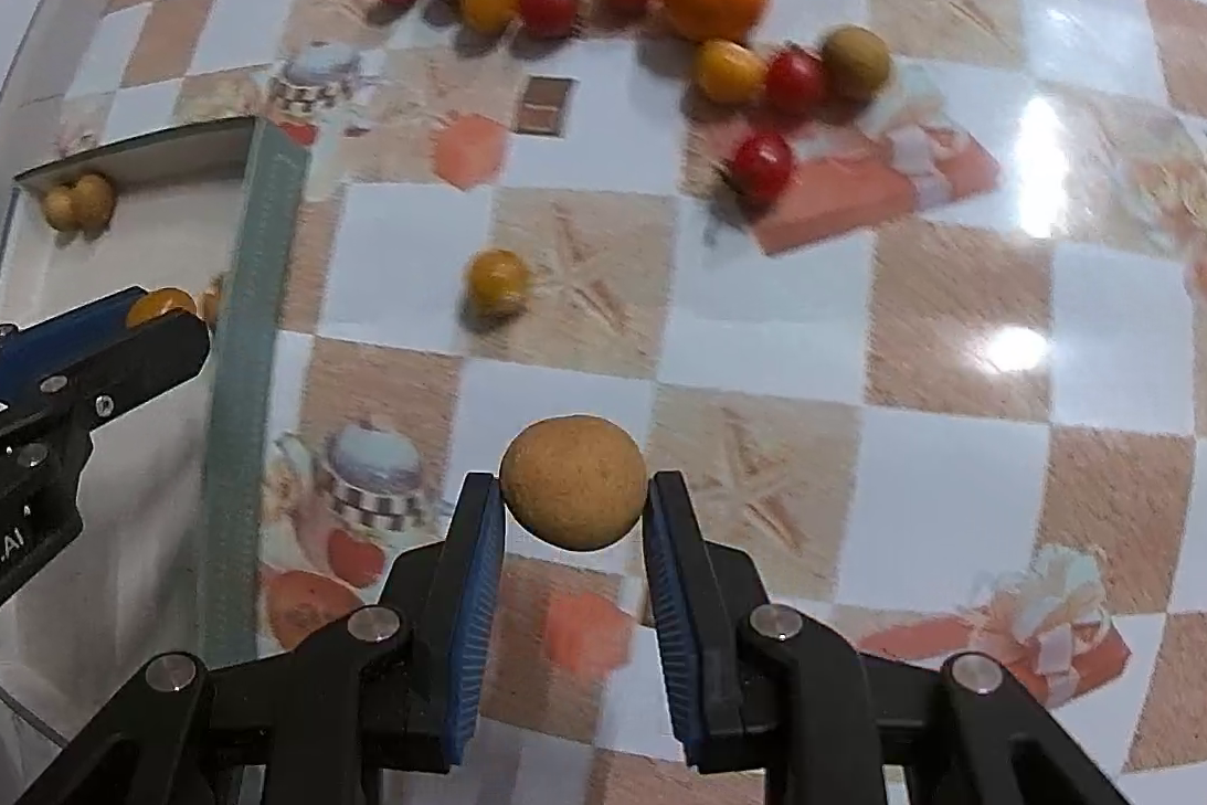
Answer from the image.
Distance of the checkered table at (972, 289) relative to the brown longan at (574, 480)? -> 15.9cm
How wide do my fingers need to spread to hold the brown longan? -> 2.5cm
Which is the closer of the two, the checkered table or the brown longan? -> The brown longan
